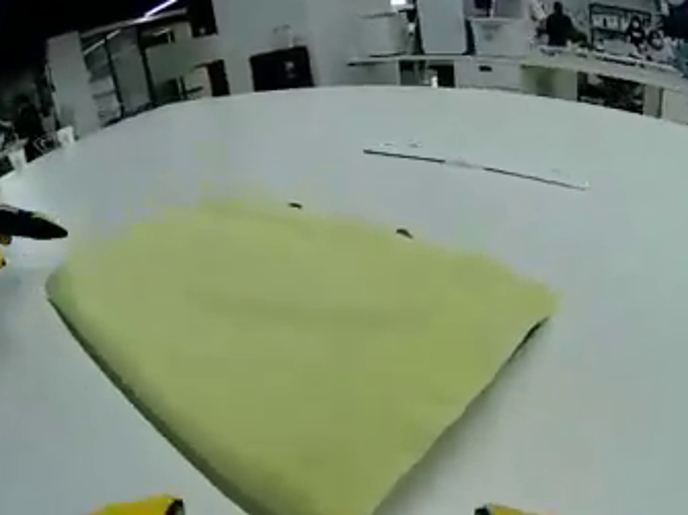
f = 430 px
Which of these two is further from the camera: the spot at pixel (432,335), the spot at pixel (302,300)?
the spot at pixel (302,300)

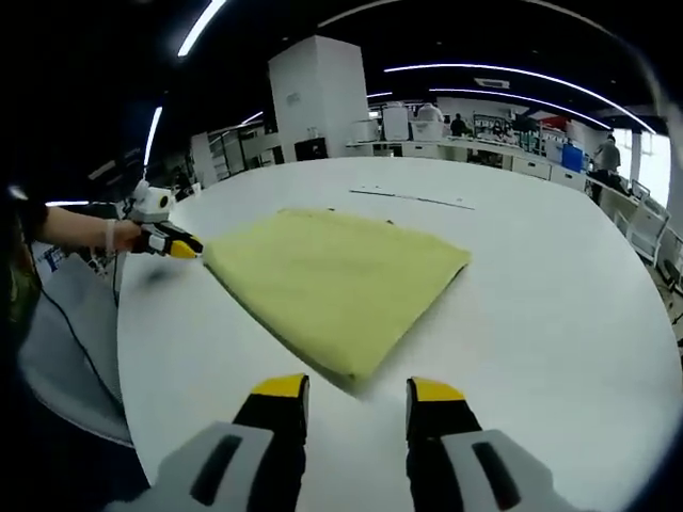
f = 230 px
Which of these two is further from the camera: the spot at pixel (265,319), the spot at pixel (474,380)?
the spot at pixel (265,319)

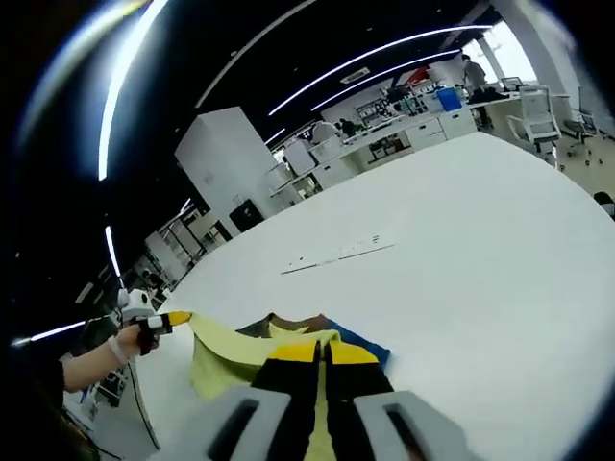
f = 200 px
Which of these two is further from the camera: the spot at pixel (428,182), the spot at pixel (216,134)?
the spot at pixel (216,134)

